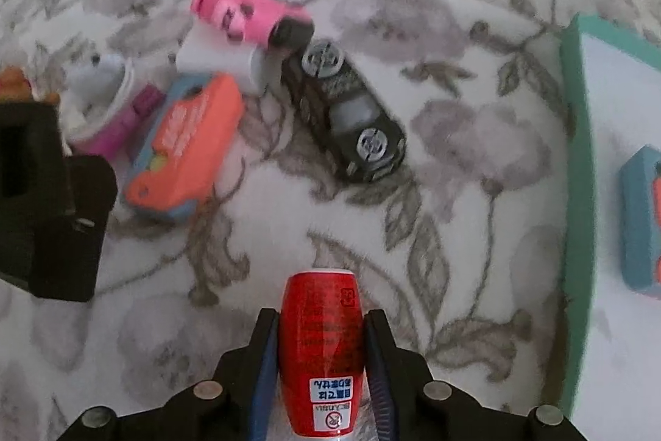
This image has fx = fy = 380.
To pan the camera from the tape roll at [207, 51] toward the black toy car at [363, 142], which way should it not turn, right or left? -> Left
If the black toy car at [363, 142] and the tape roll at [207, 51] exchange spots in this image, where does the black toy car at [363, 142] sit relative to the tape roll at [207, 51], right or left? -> Left
